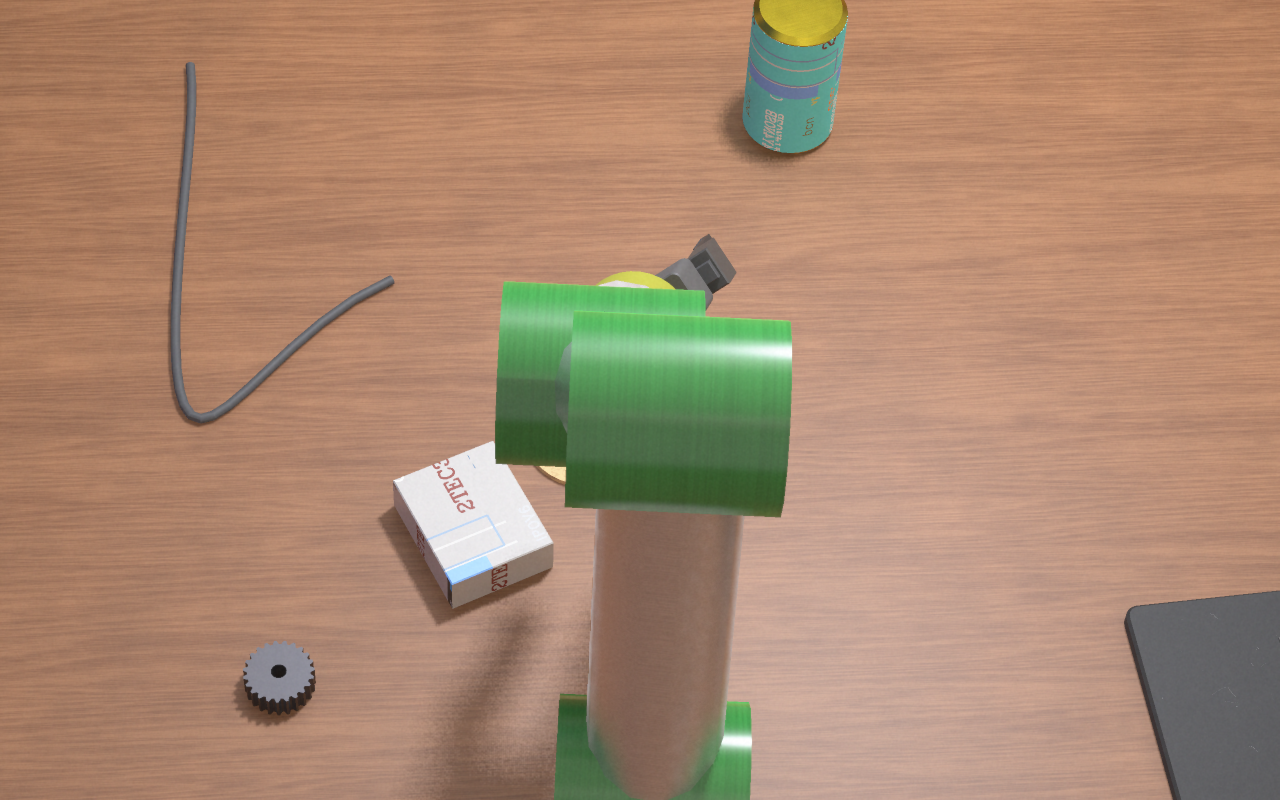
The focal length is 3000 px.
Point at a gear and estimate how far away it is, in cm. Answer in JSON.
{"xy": [279, 678], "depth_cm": 187.1}
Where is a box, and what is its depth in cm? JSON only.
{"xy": [473, 524], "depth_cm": 192.7}
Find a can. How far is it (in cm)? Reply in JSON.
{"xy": [793, 72], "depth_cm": 208.5}
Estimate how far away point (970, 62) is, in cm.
221.9
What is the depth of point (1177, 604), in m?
1.93
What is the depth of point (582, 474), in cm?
141.8
